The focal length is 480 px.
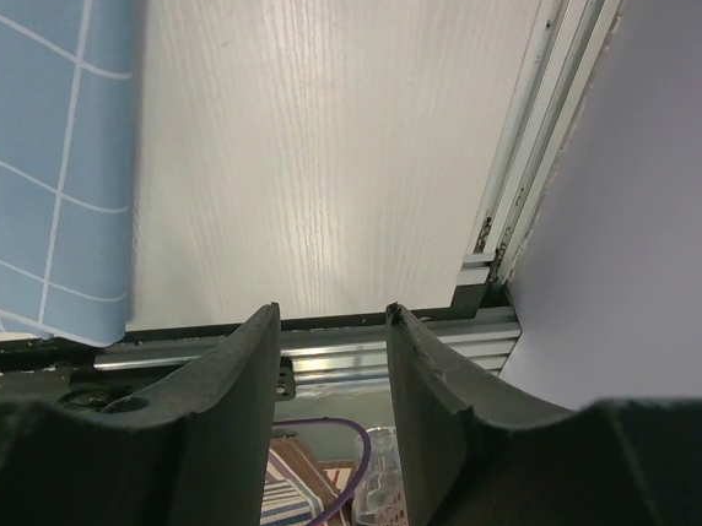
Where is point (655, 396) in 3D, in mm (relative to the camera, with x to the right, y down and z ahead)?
(183, 80, 291)

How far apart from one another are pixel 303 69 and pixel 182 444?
8.54 inches

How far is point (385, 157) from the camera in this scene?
28.2 cm

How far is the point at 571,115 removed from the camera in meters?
0.332

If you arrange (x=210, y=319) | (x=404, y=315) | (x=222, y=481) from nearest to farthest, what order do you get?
(x=222, y=481)
(x=404, y=315)
(x=210, y=319)

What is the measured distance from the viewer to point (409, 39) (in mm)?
231

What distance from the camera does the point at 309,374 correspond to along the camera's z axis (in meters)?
0.466

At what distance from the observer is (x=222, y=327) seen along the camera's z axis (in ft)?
1.314

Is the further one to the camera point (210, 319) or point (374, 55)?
point (210, 319)

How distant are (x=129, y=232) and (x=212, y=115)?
0.102 meters

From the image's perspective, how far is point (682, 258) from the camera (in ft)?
0.860

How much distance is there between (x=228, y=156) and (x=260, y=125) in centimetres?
2.7

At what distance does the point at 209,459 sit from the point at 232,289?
0.985 feet

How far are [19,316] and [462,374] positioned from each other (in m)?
0.366

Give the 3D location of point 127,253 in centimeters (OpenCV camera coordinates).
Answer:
(-14.7, -0.6, 30.8)

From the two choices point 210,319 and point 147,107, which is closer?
point 147,107

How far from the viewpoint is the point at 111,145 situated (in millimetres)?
250

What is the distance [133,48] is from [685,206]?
29.1 cm

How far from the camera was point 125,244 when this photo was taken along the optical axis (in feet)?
0.993

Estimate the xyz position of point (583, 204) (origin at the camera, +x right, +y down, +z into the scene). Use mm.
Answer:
(165, -42, 342)

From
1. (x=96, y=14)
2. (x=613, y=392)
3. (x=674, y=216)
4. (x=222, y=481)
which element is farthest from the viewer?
(x=613, y=392)

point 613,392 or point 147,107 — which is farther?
point 613,392

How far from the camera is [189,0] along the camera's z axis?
0.205 meters
